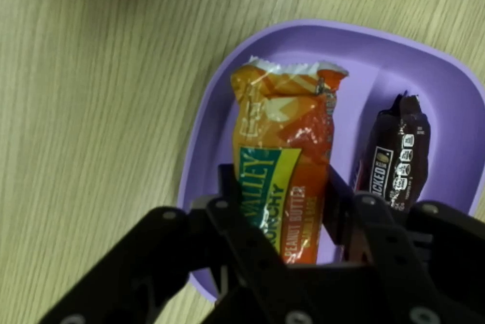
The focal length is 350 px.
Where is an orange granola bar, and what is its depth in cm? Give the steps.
Location: (280, 123)
Edges: (232, 149), (327, 165)
Span in the image = sqrt((327 - 232)^2 + (165 - 149)^2) = 96 px
Real span ≈ 3.9 cm
Distance = focal length * real span / span in the image = 350 * 3.9 / 96 = 14.2 cm
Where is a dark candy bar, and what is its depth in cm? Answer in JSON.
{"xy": [401, 157], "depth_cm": 20.4}
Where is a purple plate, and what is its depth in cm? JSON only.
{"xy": [461, 123], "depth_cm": 22.5}
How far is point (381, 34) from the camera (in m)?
0.192
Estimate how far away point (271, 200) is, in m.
0.146
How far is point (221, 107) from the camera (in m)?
0.214
